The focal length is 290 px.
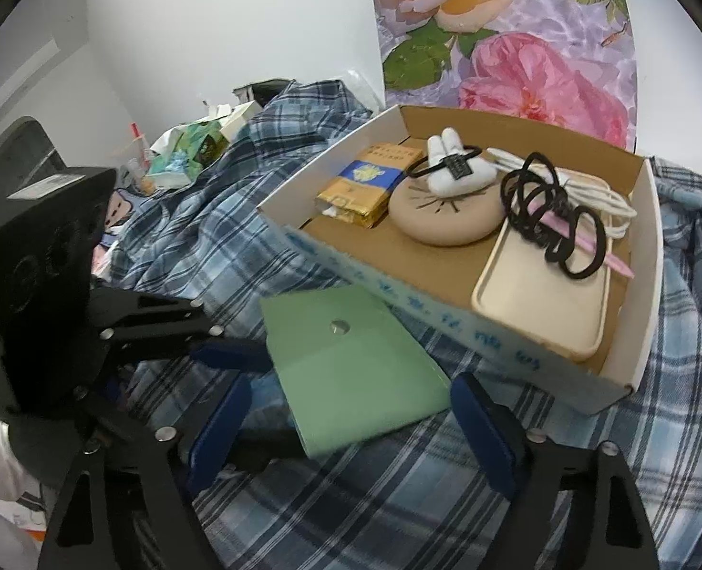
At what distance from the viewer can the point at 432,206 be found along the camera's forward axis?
0.582ft

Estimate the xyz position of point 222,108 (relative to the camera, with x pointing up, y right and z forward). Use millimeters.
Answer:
(364, -260, 481)

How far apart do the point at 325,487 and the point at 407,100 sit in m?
0.379

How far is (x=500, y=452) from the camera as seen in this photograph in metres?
0.064

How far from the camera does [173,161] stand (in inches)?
15.54

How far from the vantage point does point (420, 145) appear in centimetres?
26.1

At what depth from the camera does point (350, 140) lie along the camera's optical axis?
236 mm

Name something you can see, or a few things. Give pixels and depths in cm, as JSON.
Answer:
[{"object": "white cardboard box", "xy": [445, 324], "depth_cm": 12.5}, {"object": "green pouch", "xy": [349, 358], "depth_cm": 12.7}]

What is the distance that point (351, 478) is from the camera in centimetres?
10.9

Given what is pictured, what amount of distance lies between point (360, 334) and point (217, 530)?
13.4 cm

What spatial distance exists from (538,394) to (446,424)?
0.147 feet

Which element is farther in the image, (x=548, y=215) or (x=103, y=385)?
(x=548, y=215)

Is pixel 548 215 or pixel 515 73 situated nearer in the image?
pixel 548 215

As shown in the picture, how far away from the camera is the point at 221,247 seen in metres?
0.276

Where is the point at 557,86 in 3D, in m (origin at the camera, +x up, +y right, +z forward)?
(0.179, 0.183, 0.165)

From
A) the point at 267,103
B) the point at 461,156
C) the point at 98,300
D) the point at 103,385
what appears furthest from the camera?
the point at 267,103

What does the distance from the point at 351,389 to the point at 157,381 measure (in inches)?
6.34

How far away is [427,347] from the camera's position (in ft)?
0.466
